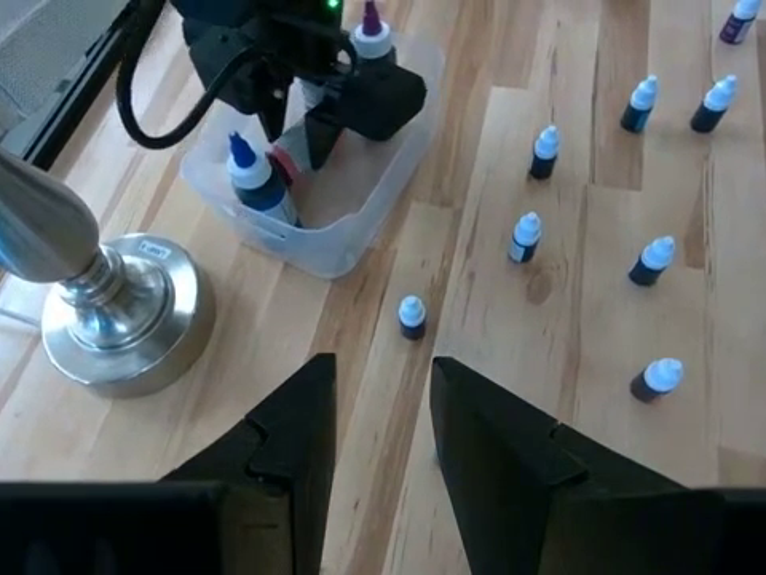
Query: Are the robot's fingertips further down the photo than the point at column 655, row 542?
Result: no
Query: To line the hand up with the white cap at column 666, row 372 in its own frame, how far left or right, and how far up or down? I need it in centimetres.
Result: right 18.3 cm / down 9.6 cm
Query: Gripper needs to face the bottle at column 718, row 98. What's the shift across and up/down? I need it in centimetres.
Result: right 28.6 cm / up 6.2 cm
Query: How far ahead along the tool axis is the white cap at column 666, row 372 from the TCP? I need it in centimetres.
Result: roughly 17.9 cm
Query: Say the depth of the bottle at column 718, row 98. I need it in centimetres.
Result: roughly 40.7 cm
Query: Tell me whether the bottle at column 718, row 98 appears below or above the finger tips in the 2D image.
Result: above
